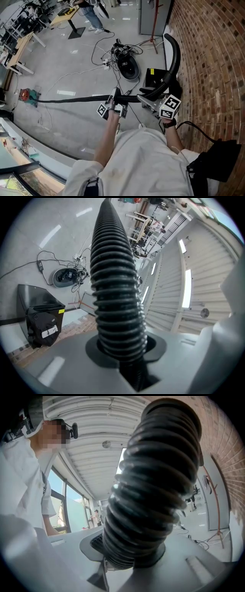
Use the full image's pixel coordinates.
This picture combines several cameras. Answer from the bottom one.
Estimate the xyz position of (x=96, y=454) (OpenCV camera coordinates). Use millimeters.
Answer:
(-757, -1225, 1427)

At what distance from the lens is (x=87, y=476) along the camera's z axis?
215.7cm

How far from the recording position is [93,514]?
3.565 metres

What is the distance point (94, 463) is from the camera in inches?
66.84

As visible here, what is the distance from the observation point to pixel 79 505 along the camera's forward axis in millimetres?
2279

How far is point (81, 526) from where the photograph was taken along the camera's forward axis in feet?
6.441

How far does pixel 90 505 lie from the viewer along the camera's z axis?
3.679 m

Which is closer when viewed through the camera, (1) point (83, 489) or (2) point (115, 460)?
(2) point (115, 460)

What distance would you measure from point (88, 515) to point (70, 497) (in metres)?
1.799

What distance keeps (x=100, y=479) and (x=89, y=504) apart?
2105 mm

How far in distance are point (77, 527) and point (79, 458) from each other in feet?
7.644

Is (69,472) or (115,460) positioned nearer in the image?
(69,472)

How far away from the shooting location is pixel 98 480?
272.5 cm

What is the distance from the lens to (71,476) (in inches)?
57.13

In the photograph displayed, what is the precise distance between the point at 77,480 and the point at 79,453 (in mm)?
1045

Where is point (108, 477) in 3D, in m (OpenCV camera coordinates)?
(-0.685, -0.909, 2.709)

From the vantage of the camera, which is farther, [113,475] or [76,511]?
[113,475]
